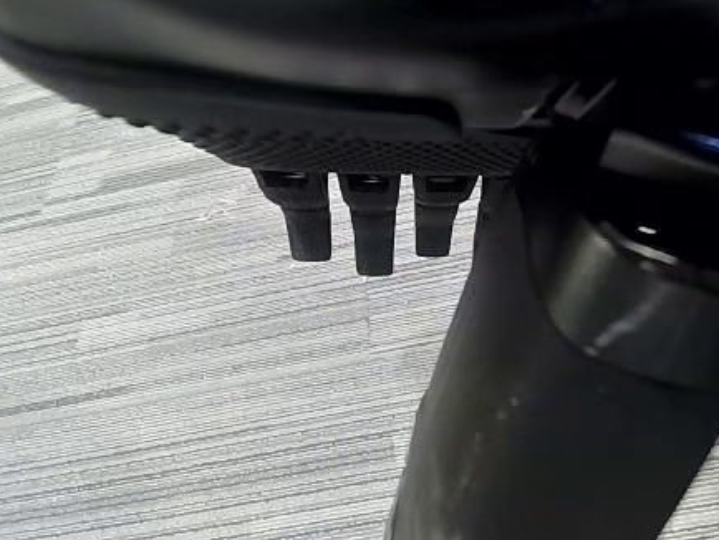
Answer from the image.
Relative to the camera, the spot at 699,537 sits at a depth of 14.9 inches.
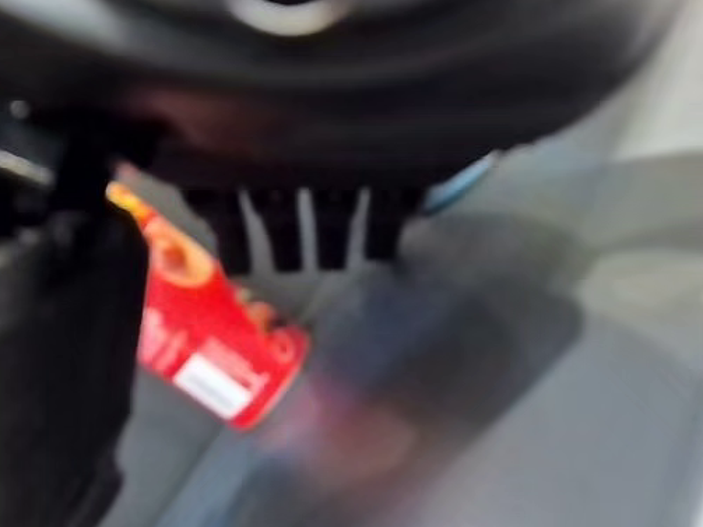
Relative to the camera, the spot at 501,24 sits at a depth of 2.0 inches.
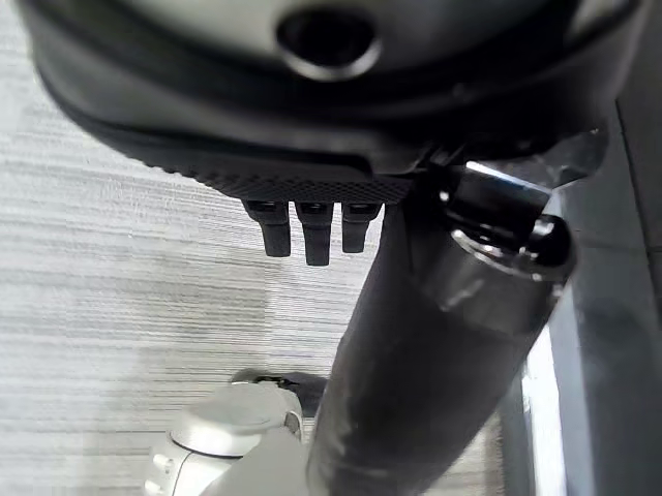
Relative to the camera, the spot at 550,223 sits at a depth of 2.5 inches.
